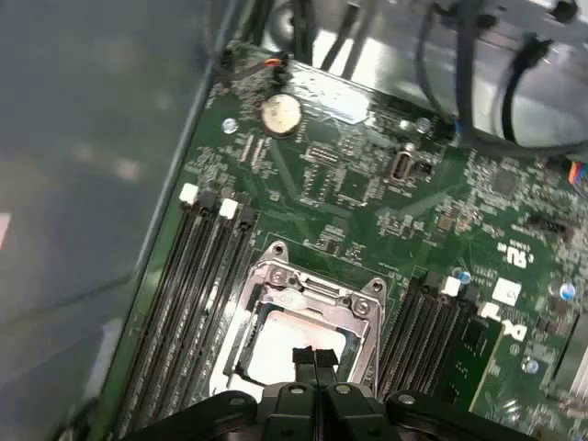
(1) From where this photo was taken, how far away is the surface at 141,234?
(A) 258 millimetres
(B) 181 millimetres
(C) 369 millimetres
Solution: B
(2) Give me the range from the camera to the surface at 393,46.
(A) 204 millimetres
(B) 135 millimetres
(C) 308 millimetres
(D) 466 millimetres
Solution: A
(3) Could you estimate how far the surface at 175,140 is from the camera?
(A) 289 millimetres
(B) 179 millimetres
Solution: B
